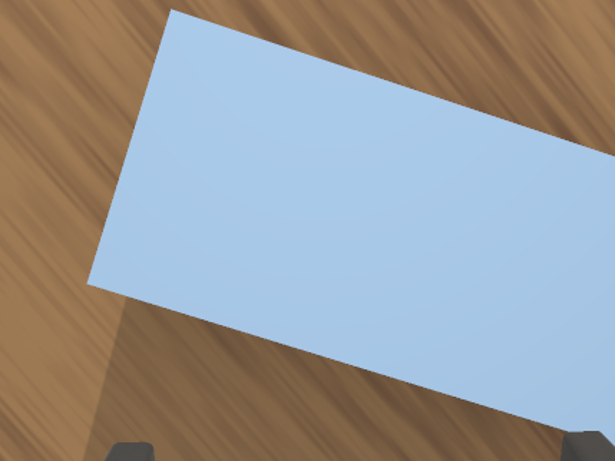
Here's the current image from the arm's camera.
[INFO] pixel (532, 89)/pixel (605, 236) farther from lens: Pixel (532, 89)
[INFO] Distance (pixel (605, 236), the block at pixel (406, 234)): 0.045 m
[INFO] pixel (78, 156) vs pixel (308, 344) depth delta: 0.048 m
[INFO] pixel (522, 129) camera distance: 0.156 m
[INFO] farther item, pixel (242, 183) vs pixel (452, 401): Pixel (452, 401)
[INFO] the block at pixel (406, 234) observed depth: 0.157 m
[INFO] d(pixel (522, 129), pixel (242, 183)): 0.063 m
